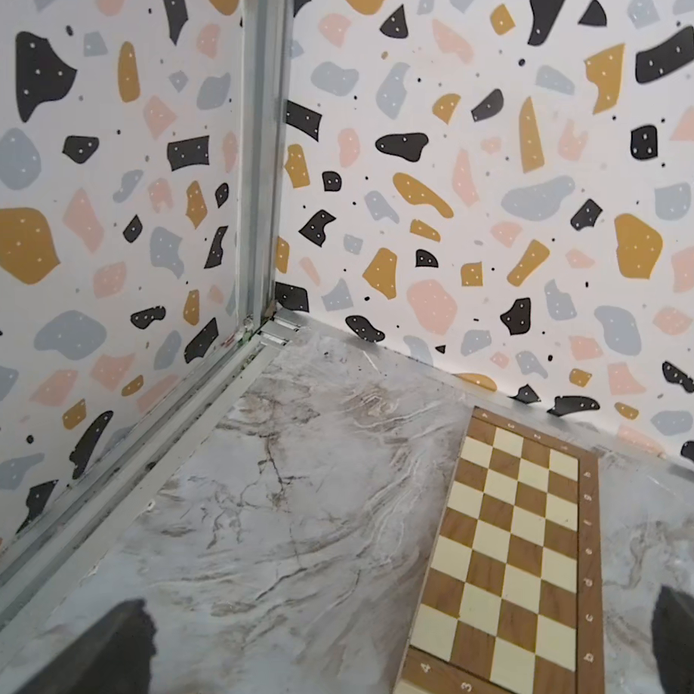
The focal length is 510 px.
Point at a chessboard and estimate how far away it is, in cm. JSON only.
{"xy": [501, 673], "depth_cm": 29.5}
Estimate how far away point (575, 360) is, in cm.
51.8
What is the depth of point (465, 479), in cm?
40.1
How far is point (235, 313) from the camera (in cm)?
56.1
